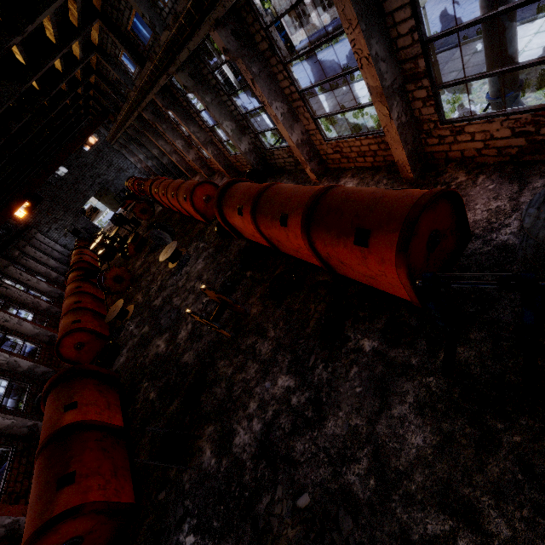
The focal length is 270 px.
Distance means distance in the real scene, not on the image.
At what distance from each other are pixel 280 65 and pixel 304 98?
1278 mm

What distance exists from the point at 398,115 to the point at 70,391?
14506 millimetres

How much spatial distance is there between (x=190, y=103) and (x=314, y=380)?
16506mm

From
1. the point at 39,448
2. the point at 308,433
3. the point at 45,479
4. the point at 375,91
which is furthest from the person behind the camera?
the point at 39,448

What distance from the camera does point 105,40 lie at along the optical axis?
16.0 metres

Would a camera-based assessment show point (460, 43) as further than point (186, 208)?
No

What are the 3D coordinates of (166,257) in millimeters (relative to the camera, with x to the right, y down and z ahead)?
(-6261, -880, 16094)

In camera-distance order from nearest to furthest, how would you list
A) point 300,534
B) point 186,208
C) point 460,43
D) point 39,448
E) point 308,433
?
point 300,534, point 308,433, point 39,448, point 460,43, point 186,208

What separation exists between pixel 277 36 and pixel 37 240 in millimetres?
38537

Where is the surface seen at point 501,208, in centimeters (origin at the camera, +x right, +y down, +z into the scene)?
(538, -151, 639)

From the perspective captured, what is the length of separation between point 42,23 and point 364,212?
51.9 ft

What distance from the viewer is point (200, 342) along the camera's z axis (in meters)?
10.6

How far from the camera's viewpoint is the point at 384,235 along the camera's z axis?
5.57 meters

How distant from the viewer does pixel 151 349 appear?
12.6m

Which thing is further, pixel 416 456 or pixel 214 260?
pixel 214 260

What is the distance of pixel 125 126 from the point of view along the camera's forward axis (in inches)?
1005

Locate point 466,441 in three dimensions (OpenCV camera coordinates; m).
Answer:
(3.26, 2.84, 4.59)

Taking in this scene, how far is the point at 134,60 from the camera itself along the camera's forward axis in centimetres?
1448

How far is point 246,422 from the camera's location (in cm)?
731

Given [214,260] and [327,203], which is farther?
[214,260]

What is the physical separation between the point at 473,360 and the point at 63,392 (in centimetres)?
1331

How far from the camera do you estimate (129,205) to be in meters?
37.2

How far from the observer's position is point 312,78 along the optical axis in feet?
76.7
